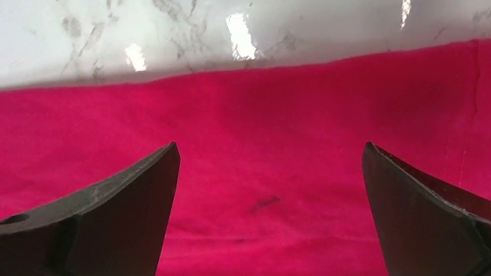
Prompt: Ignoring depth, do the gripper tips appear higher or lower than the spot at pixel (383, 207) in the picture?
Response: higher

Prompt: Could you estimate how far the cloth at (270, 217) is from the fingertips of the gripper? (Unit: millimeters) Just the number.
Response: 69

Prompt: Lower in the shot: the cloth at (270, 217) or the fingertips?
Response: the cloth at (270, 217)

